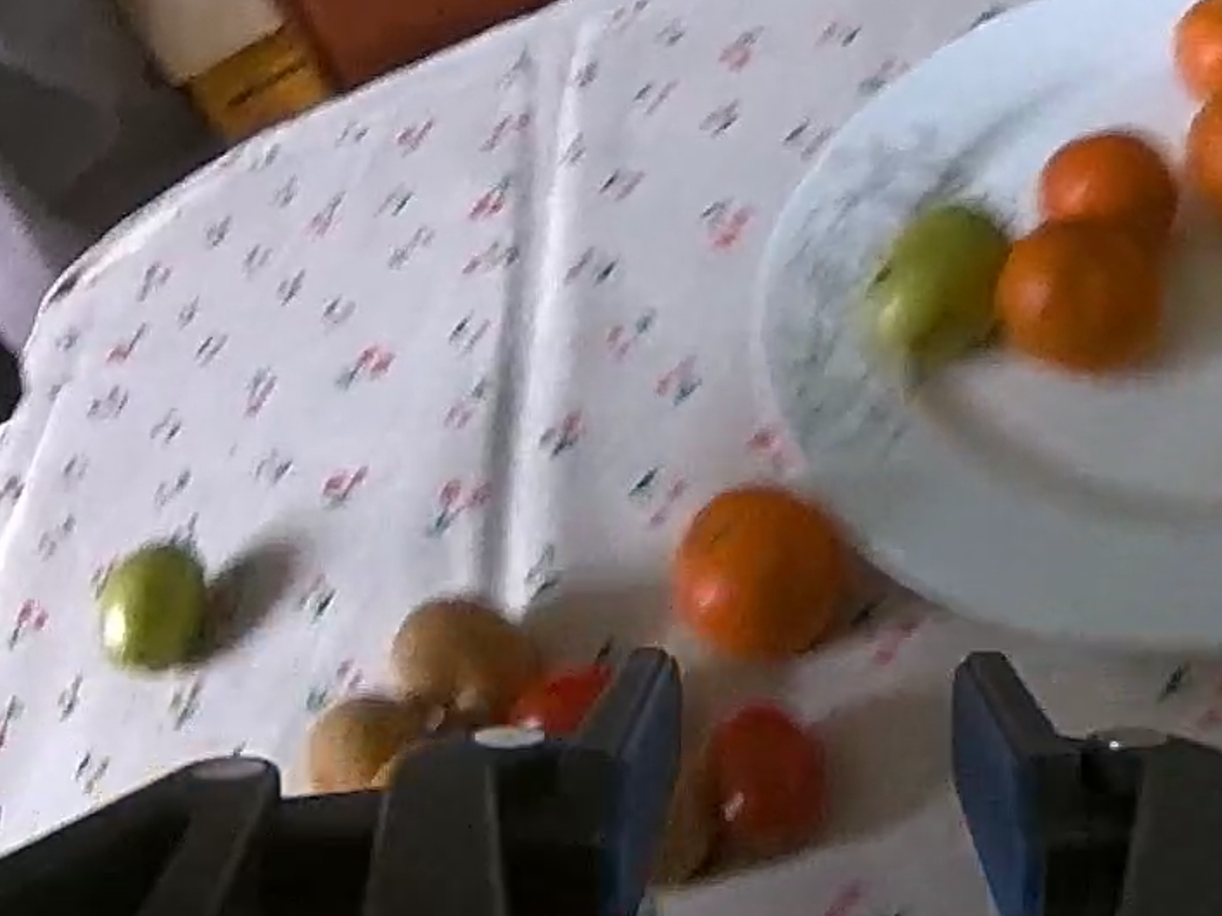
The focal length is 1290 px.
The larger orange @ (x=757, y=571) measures 33 mm across.
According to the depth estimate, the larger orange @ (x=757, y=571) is 227 mm from the camera.
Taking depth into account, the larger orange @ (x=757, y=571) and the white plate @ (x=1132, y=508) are 68 mm apart.
